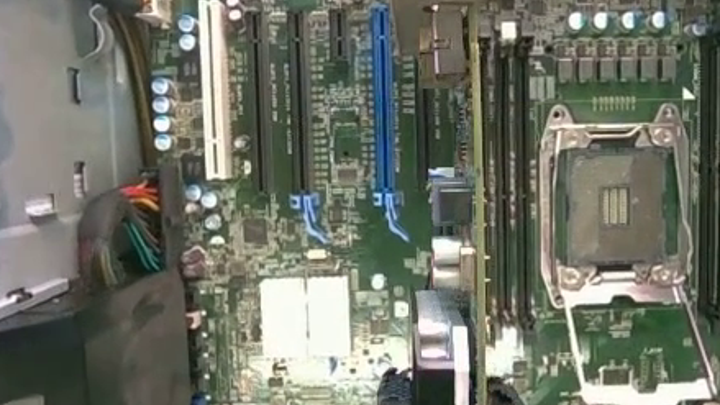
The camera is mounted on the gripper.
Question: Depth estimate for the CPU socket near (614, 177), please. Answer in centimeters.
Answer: 32.5

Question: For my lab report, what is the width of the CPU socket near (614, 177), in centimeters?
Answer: 7.4

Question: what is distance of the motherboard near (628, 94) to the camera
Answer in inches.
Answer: 12.8

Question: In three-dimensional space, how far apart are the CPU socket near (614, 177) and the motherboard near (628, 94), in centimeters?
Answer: 4.3

